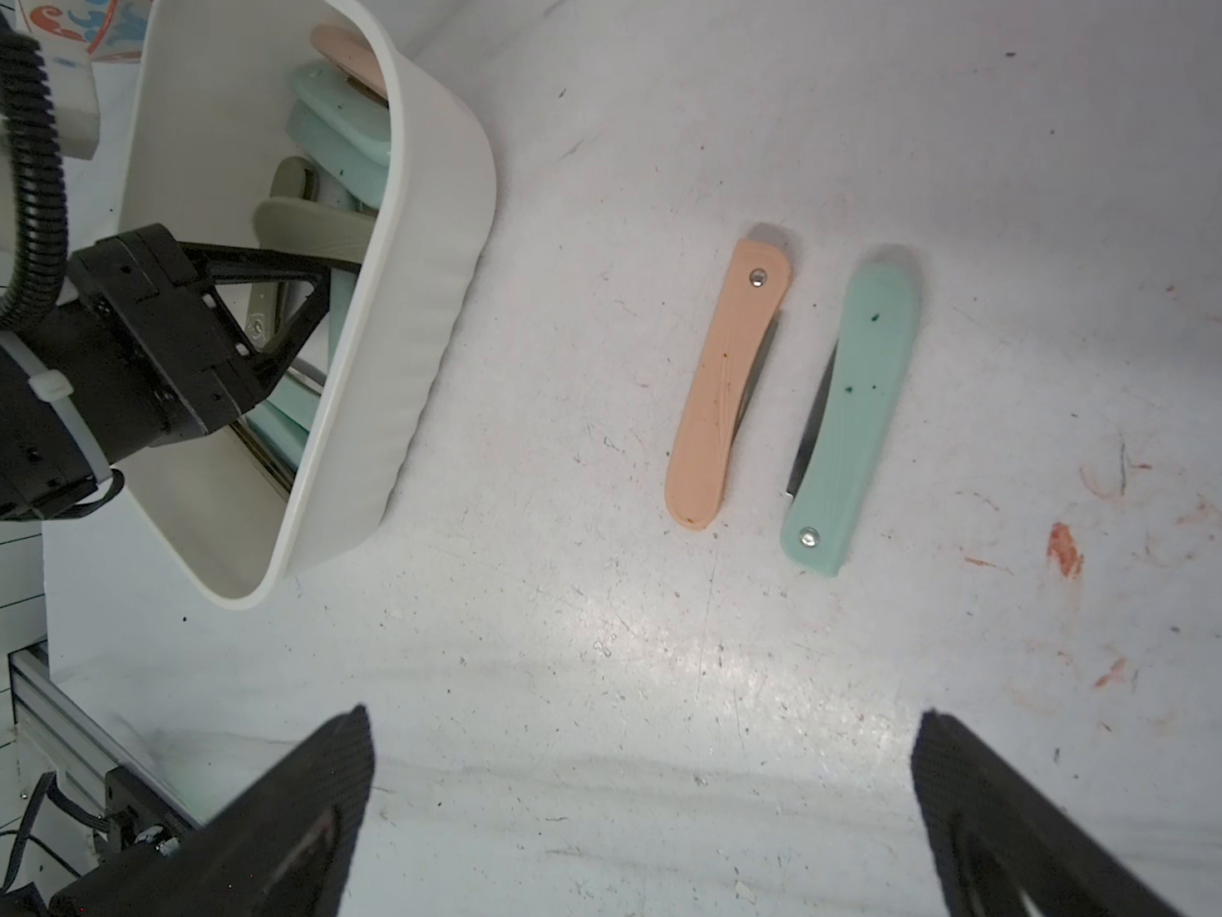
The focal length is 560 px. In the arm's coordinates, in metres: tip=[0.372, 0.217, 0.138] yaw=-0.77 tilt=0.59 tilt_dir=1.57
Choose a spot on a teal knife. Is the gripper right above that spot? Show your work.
Teal knife: pixel (859, 388)
Spot straight below the gripper: (783, 560)
Gap right in the image ~ 0.026 m
Gap up in the image ~ 0.058 m
Image right, in the arm's axes = (cos(yaw), sin(yaw)) = (cos(-0.77), sin(-0.77)) = (0.718, -0.696)
Image up, in the arm's axes = (-sin(yaw), cos(yaw)) = (0.696, 0.718)
Move = gap right * image right + gap up * image up = 0.026 * (0.718, -0.696) + 0.058 * (0.696, 0.718) = (0.059, 0.024) m
Goal = tip + move = (0.372, 0.217) + (0.059, 0.024) = (0.431, 0.241) m
Distance to move = sqrt(0.059**2 + 0.024**2) = 0.064 m
Lined up (within 0.02 m)? 0.064 >= 0.02, so no
